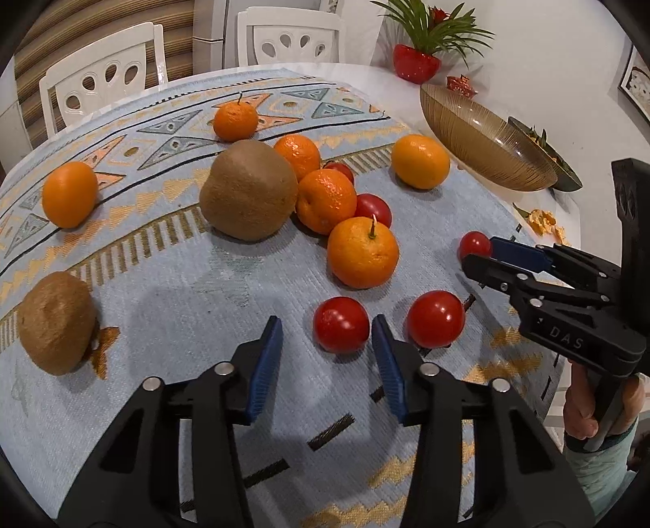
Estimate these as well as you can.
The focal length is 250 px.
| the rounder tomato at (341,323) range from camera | 111 millimetres. |
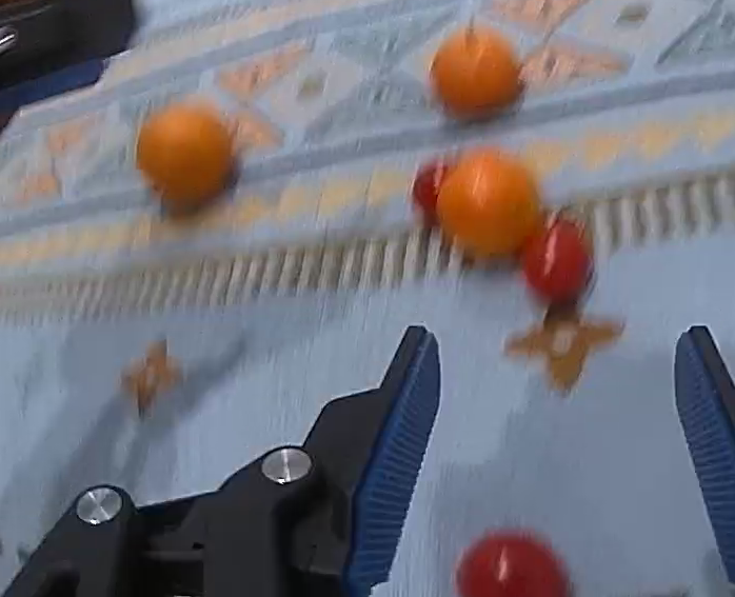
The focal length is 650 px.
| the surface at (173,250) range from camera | 365 millimetres. |
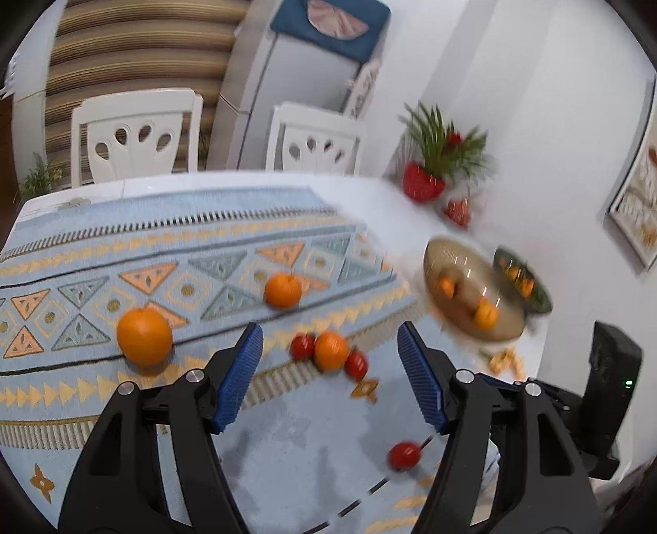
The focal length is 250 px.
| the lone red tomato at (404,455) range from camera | 193 millimetres. |
